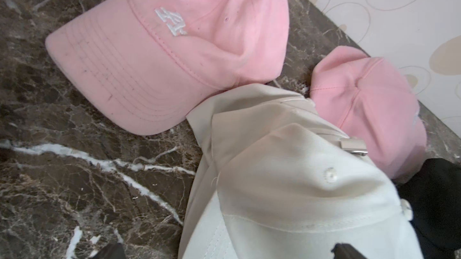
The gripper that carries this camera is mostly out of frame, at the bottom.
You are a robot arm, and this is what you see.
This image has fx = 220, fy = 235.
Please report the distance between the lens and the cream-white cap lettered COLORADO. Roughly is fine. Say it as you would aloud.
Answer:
Fourteen centimetres.
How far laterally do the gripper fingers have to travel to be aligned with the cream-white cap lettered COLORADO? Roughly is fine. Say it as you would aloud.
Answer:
Five centimetres to the right.
